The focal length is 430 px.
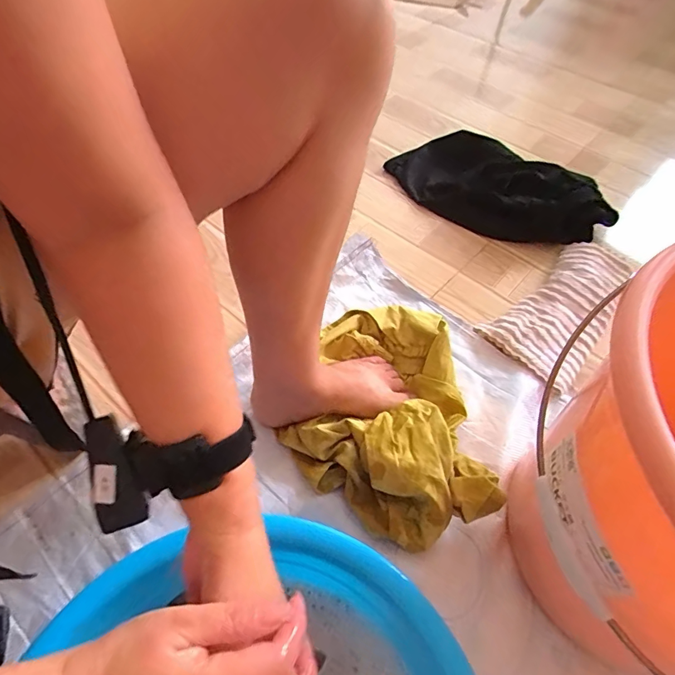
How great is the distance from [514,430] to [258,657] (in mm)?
394

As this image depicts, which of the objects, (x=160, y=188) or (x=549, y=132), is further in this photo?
(x=549, y=132)

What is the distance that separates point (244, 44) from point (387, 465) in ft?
1.19

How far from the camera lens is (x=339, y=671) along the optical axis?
372 millimetres

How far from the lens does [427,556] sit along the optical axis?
455 millimetres

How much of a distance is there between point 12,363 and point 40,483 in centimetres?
24.8

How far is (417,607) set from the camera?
13.55 inches

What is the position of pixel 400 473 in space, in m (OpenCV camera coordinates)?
(0.062, 0.134, 0.429)

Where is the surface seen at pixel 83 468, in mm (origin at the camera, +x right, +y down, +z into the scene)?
(-278, 143, 476)

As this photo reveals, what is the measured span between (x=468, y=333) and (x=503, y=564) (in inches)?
11.57

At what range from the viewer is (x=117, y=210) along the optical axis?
212 millimetres

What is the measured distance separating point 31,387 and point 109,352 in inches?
5.06

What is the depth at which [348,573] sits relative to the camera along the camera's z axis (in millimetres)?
369

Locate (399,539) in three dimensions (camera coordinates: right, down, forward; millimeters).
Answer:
(62, 204, 440)

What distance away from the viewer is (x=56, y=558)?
0.44 meters

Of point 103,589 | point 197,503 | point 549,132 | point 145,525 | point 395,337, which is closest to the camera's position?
point 197,503

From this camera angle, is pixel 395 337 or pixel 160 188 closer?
pixel 160 188

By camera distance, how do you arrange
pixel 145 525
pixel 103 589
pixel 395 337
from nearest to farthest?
1. pixel 103 589
2. pixel 145 525
3. pixel 395 337

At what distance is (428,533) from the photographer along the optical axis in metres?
0.43

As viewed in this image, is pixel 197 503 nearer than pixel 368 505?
Yes

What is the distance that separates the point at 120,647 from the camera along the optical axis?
226mm

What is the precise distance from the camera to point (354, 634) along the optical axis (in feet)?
1.27

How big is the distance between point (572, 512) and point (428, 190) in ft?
2.10
